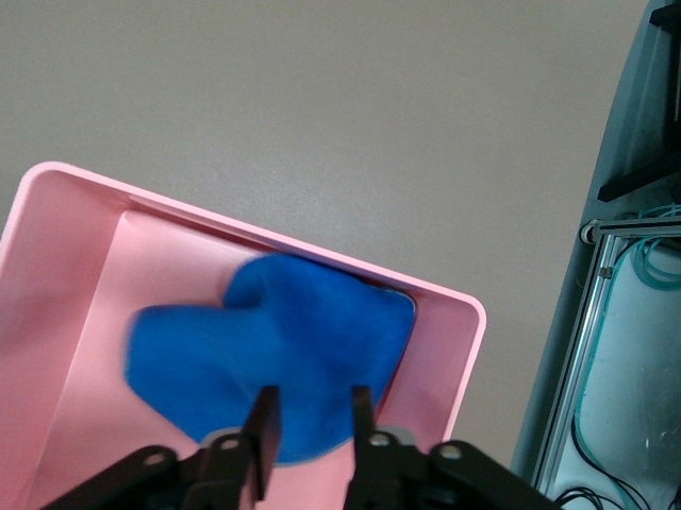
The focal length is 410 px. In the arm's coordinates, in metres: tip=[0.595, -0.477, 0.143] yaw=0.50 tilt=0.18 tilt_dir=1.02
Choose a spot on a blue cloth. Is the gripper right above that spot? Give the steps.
Blue cloth: pixel (301, 326)
Where the gripper would land: (300, 348)
Error right in the picture ≈ 0.002 m
Error up in the picture ≈ 0.014 m
Picture right, in the arm's axes = (cos(yaw), sin(yaw)) = (cos(0.50), sin(0.50)) = (0.878, 0.479)
Picture up, in the arm's axes = (-sin(yaw), cos(yaw)) = (-0.479, 0.878)
Move = error right * picture right + error up * picture up = 0.002 * (0.878, 0.479) + 0.014 * (-0.479, 0.878) = (-0.005, 0.013) m
Goal = tip + move = (0.595, -0.477) + (-0.005, 0.013) = (0.590, -0.464) m
Distance to move = sqrt((-0.005)^2 + 0.013^2) = 0.014 m
Lined up (within 0.02 m)? 0.014 < 0.02, so yes
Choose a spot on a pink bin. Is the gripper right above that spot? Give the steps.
Pink bin: pixel (98, 249)
Where the gripper would land: (300, 348)
Error right in the picture ≈ -0.129 m
Error up in the picture ≈ 0.065 m
Picture right, in the arm's axes = (cos(yaw), sin(yaw)) = (cos(0.50), sin(0.50)) = (0.878, 0.479)
Picture up, in the arm's axes = (-sin(yaw), cos(yaw)) = (-0.479, 0.878)
Move = error right * picture right + error up * picture up = -0.129 * (0.878, 0.479) + 0.065 * (-0.479, 0.878) = (-0.144, -0.005) m
Goal = tip + move = (0.595, -0.477) + (-0.144, -0.005) = (0.451, -0.482) m
Distance to move = sqrt((-0.144)^2 + (-0.005)^2) = 0.144 m
Lined up (within 0.02 m)? 0.144 >= 0.02, so no
